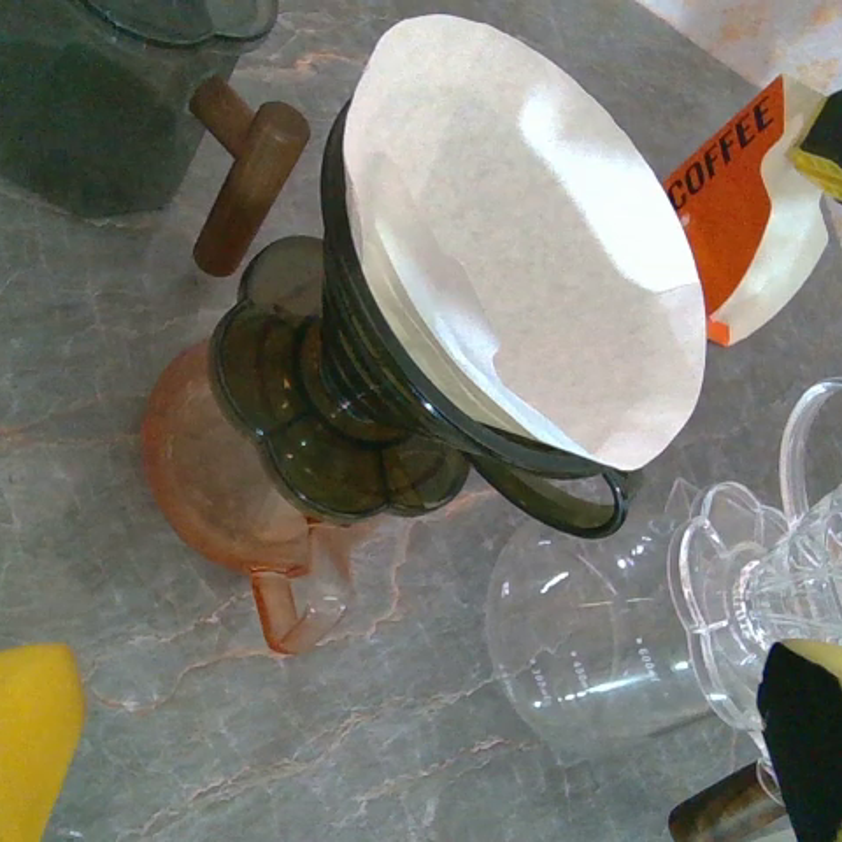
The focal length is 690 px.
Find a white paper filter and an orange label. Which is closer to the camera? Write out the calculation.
White paper filter: at (525, 253), depth ≈ 16.7 cm
Orange label: at (720, 197), depth ≈ 49.2 cm
Depths: 16.7 < 49.2
Closer: white paper filter
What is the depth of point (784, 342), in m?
0.60
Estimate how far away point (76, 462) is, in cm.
25.0
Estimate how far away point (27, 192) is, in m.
0.27
